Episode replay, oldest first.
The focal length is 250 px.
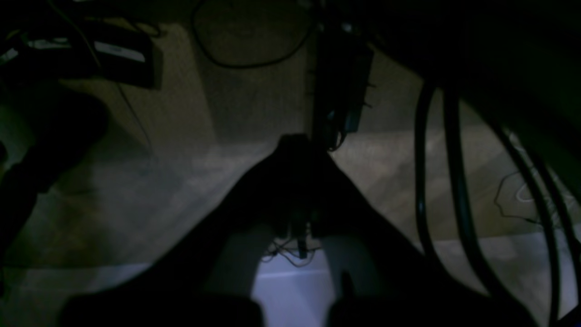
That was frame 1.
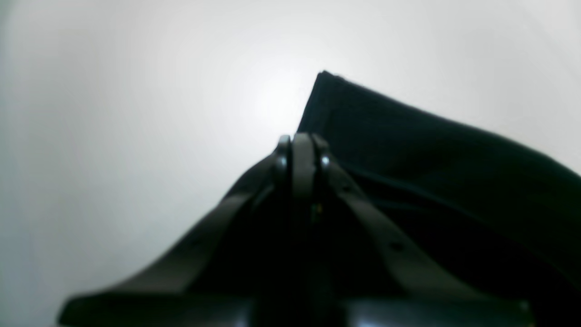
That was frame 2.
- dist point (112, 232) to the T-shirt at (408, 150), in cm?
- Roughly 19.9cm in a straight line.
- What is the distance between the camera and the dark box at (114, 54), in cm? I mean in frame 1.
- Roughly 52.3cm.
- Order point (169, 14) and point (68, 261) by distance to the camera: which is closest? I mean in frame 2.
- Going with point (68, 261).
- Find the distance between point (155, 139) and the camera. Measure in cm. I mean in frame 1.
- Maybe 69.5cm.
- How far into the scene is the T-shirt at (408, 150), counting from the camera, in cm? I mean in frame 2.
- I'd say 17.8cm.
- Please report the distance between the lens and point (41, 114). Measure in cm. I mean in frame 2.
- Close to 15.7cm.
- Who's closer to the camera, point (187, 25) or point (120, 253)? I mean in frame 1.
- Point (187, 25), by the look of it.
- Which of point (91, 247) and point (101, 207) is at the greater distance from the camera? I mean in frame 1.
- Point (91, 247).
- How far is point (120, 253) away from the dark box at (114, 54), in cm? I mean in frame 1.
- About 89.6cm apart.
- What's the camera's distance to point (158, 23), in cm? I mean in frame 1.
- Point (158, 23) sits about 51.1cm away.
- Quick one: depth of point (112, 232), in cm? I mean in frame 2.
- It's roughly 14.3cm from the lens.
